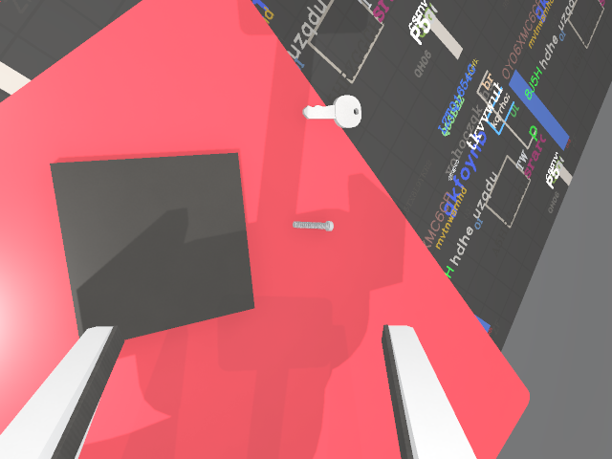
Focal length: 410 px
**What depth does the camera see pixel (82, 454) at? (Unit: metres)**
approx. 0.20 metres

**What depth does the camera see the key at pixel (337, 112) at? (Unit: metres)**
approx. 0.25 metres

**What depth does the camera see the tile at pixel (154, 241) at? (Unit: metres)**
approx. 0.20 metres

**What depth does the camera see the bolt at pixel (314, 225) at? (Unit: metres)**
approx. 0.25 metres

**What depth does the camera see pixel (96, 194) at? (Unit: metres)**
approx. 0.19 metres

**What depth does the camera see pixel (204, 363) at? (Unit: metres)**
approx. 0.23 metres

